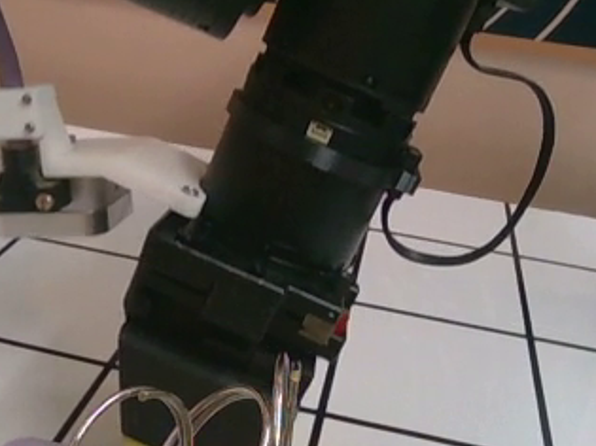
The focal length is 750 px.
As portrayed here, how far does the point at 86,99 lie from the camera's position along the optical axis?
2.300 feet

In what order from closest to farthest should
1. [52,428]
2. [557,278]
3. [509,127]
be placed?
[52,428], [557,278], [509,127]

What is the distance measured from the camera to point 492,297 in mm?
448

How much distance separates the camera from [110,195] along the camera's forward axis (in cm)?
24.8

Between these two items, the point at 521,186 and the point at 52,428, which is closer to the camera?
the point at 52,428

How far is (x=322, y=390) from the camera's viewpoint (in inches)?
13.70

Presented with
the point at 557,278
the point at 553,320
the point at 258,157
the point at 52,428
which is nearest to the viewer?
the point at 258,157

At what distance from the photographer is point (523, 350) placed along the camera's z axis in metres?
0.399

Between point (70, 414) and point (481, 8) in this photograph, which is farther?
point (70, 414)

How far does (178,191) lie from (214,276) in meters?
0.031

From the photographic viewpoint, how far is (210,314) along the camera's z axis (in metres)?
0.213

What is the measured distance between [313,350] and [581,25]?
47.6 centimetres

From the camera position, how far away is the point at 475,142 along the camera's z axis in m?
0.651

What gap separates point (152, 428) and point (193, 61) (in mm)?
487

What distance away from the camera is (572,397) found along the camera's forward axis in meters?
0.368

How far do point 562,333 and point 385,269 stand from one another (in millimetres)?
108

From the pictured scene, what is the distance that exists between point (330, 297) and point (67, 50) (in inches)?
21.77

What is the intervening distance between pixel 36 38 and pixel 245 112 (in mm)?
545

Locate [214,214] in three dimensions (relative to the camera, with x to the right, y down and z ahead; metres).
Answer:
(-0.025, -0.002, 0.219)

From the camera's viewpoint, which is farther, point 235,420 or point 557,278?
point 557,278

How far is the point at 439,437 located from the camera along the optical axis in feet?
1.081

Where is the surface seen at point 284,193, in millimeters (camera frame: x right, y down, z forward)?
(-4, -8, 211)

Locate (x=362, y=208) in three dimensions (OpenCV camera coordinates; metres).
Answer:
(0.018, -0.004, 0.220)
